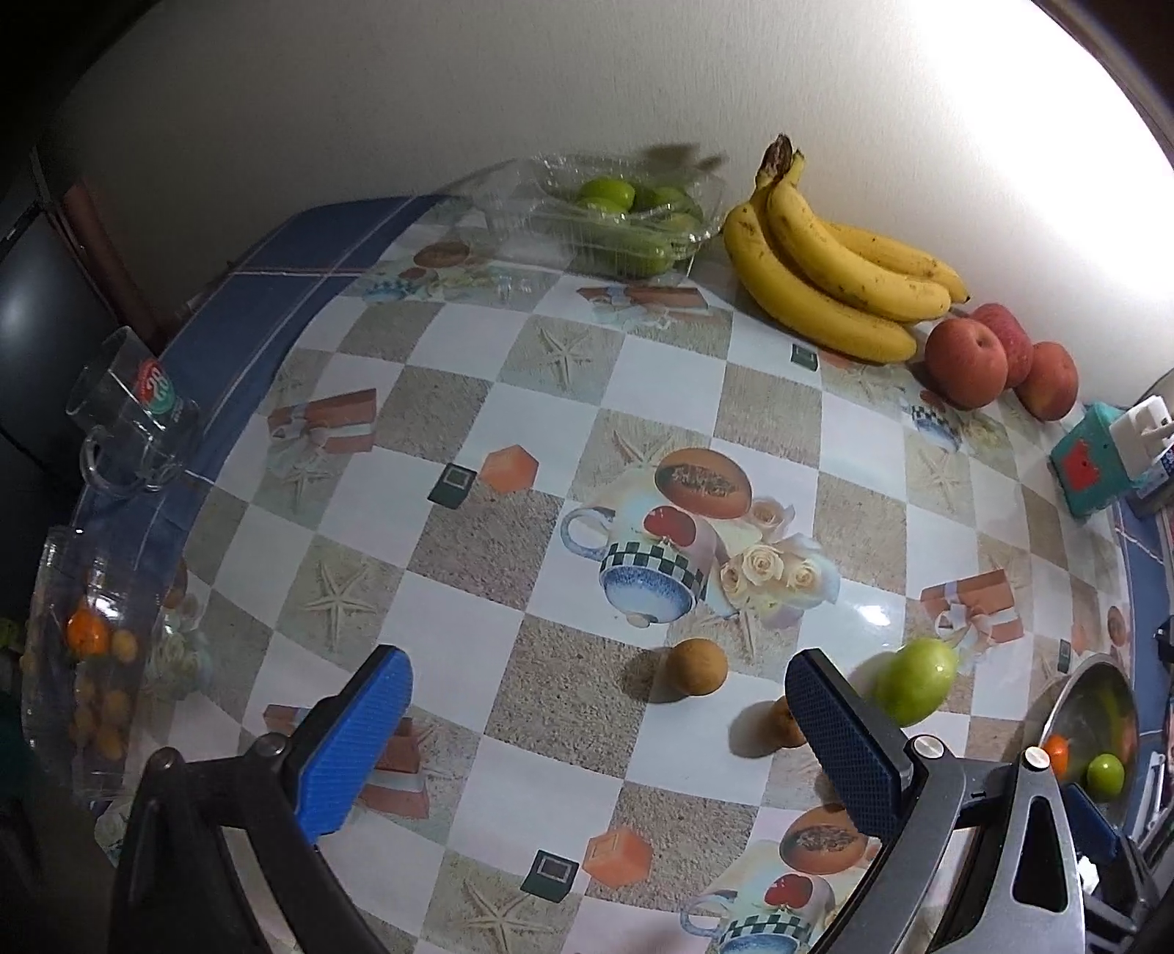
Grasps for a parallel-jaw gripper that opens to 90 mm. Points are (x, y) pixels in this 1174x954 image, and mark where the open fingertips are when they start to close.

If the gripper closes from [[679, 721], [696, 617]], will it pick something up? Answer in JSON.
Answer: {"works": true}

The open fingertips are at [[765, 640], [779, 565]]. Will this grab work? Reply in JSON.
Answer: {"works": false, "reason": "misses"}

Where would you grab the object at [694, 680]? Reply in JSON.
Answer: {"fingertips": [[675, 619], [711, 715]]}

